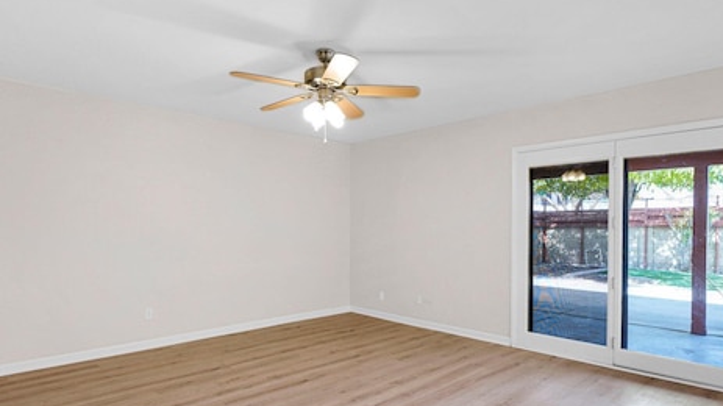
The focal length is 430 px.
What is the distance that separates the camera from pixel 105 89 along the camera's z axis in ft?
13.6

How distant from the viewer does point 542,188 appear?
4675 millimetres

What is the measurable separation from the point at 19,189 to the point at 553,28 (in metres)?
4.56

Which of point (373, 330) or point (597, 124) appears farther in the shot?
point (373, 330)

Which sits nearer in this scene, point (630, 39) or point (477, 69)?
point (630, 39)

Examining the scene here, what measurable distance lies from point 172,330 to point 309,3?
3.86 m

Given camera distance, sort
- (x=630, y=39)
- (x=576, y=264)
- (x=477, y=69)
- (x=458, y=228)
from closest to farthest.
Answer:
(x=630, y=39)
(x=477, y=69)
(x=576, y=264)
(x=458, y=228)

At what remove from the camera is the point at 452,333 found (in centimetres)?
526

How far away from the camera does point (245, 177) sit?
5.52 metres

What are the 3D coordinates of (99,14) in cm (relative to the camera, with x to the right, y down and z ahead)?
(-160, -114, 272)

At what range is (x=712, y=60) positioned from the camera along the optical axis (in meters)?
3.41

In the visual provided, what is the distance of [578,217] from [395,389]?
2538 millimetres

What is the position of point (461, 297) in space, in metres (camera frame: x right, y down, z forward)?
(1.23, 1.17, 5.22)

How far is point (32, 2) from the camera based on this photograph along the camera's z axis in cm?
258

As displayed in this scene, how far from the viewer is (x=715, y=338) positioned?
3493 millimetres

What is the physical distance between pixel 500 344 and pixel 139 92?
458 cm

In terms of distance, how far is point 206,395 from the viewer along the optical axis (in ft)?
10.8

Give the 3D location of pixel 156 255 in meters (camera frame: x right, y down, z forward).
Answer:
(-2.25, 0.59, 4.71)

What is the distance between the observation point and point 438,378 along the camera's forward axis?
3.70m

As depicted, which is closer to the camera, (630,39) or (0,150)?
(630,39)

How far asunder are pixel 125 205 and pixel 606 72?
15.4 feet

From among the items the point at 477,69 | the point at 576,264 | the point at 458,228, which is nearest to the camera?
the point at 477,69

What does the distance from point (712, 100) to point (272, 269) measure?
16.1 feet
